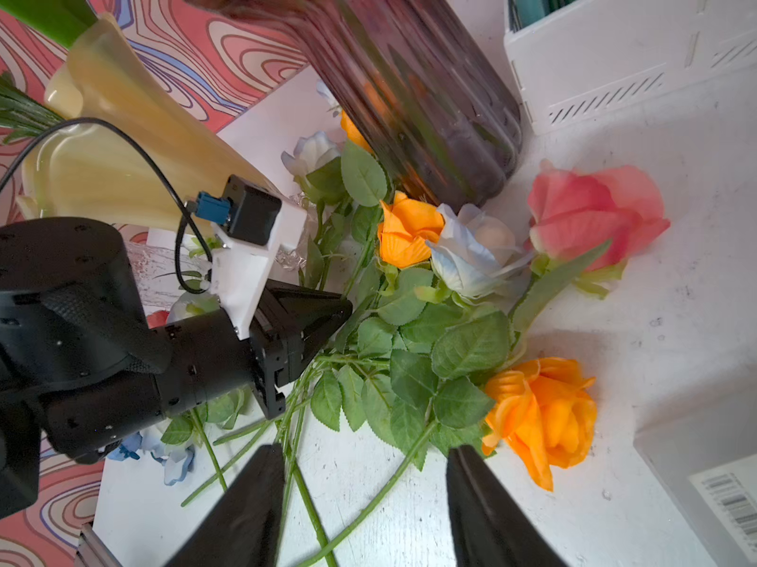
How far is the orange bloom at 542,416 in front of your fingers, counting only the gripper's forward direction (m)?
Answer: around 0.06 metres
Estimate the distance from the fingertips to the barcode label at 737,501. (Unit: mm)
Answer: around 172 millimetres
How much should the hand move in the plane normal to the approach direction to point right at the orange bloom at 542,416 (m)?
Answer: right 0.09 metres, down 0.05 metres
